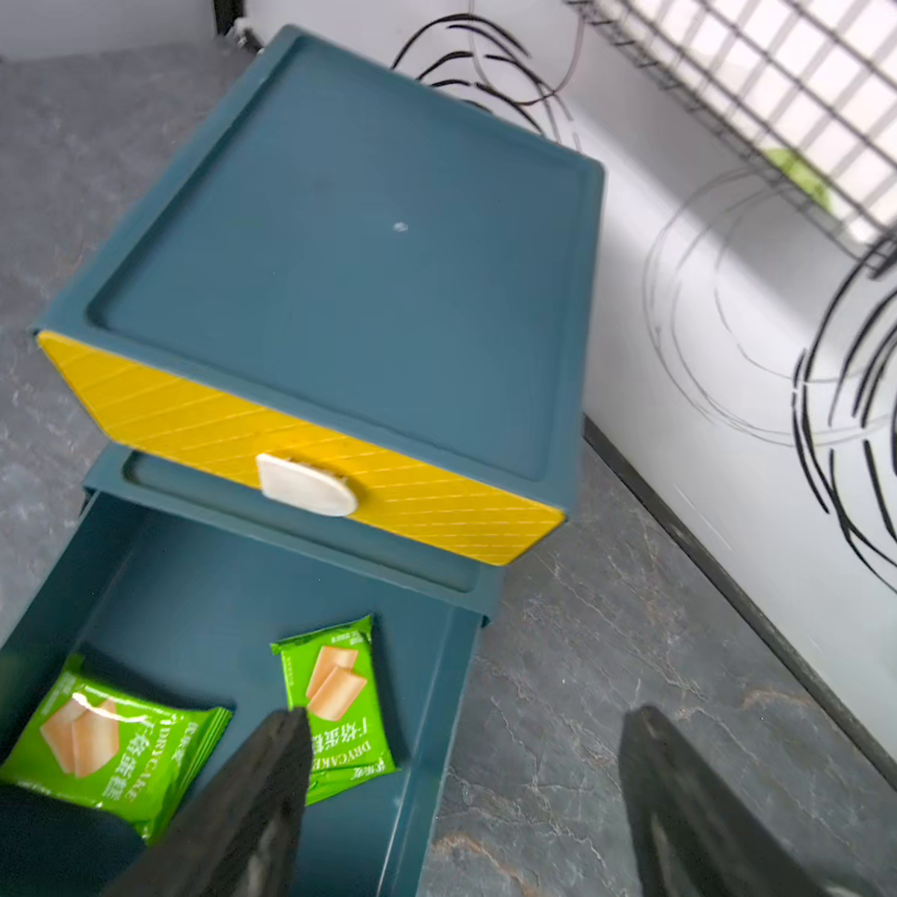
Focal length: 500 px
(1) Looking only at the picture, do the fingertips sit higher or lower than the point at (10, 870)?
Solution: higher
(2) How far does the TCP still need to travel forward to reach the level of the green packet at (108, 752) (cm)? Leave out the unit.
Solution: 8.3
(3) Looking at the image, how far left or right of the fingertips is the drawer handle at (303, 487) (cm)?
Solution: left by 6.3
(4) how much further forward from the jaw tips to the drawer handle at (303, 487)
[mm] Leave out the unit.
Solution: 99
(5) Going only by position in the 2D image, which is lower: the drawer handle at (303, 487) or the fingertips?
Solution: the fingertips
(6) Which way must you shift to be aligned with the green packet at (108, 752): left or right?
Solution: left
